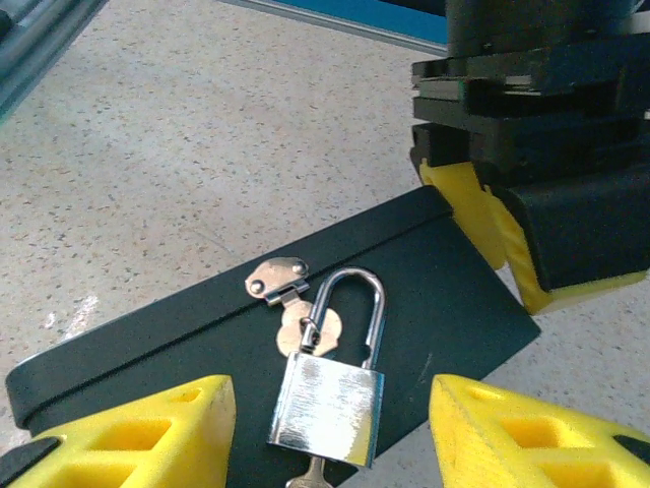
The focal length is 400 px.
**Compared with the surface at (425, 116), is the padlock @ (327, 402) farther from the camera? Answer yes or no.**
no

**i need the depth for the surface at (559, 348)
(in cm)**
28.6

**What is the Euclidean distance between the surface at (315, 227) and the padlock @ (327, 402), in cm?**
20.0

**For this image, determine the depth of the surface at (307, 311). (in cm)**
13.5

